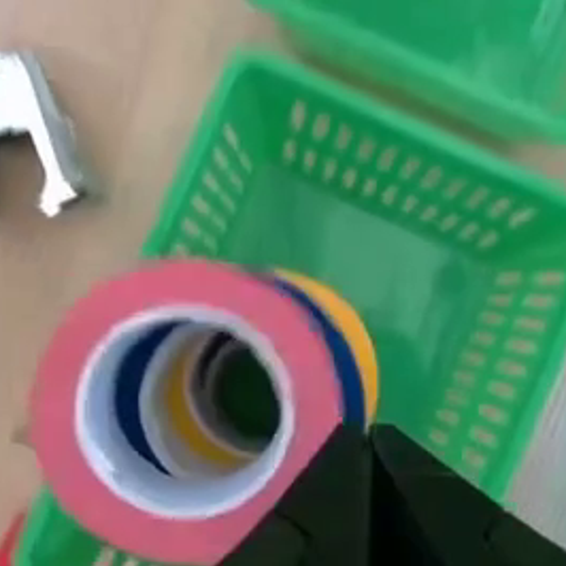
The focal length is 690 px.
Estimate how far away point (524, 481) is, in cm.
24.1
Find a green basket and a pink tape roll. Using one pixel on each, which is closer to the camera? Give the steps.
Green basket: pixel (518, 41), depth ≈ 23.6 cm
Pink tape roll: pixel (177, 520), depth ≈ 13.4 cm
Depths: 13.4 < 23.6
Closer to the camera: pink tape roll
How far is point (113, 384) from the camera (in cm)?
13.8
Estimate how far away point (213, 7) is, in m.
0.231
